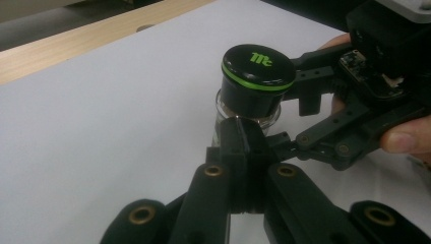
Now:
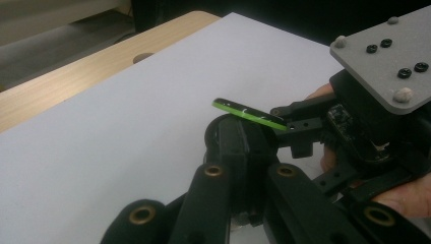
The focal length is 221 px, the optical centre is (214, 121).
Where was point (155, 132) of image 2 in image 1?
[160, 93]
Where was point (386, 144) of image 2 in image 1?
[400, 81]
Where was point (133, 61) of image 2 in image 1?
[137, 30]
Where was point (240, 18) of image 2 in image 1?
out of view
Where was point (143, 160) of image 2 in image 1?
[148, 116]
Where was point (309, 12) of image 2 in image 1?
out of view
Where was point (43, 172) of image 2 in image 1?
[46, 122]
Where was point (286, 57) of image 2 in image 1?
[290, 34]
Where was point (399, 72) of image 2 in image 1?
out of view
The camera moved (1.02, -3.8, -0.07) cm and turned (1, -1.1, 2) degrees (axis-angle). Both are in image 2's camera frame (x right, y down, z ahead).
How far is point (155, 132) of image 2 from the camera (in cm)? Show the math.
In image 1: (160, 93)
Lens distortion: small
With the camera's turn undone = (160, 93) rotated by (-1, 1.1, -2) degrees = (164, 99)
Parallax in y = 99 - 132 = -33 px
Pixels from centre = 99 - 121 = -22 px
Depth = (focal length * move down - pixels from centre * move ahead) / parallax = (221 * (-3.8) - (-22) * (-0.07)) / (-33) = (-839.8 - 1.54) / (-33) = -841.34 / (-33) = 25.5 cm
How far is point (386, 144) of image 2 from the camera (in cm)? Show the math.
In image 1: (400, 81)
Lens distortion: small
With the camera's turn undone = (400, 81) rotated by (-1, 1.1, -2) degrees = (405, 78)
Parallax in y = 78 - 144 = -66 px
Pixels from centre = 78 - 121 = -43 px
Depth = (focal length * move down - pixels from centre * move ahead) / parallax = (221 * (-3.8) - (-43) * (-0.07)) / (-66) = (-839.8 - 3.01) / (-66) = -842.81 / (-66) = 12.8 cm
